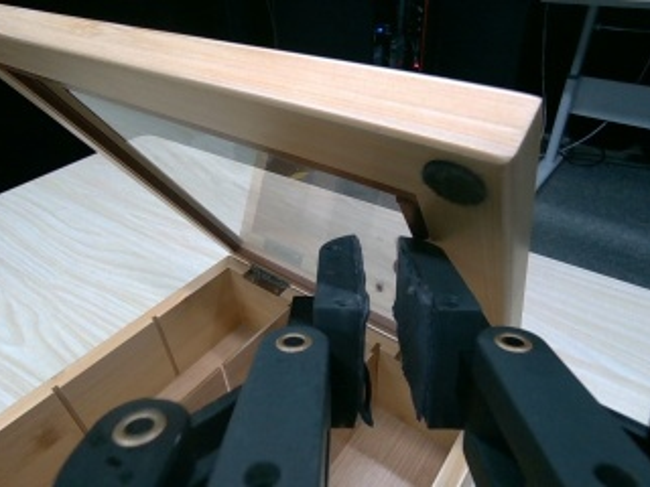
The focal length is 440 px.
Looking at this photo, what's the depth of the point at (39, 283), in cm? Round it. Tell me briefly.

The point at (39, 283) is at a depth of 46cm.

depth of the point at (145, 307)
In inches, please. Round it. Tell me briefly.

In camera coordinates, the point at (145, 307) has a depth of 17in.

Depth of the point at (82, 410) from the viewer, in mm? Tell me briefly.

The point at (82, 410) is at a depth of 288mm.

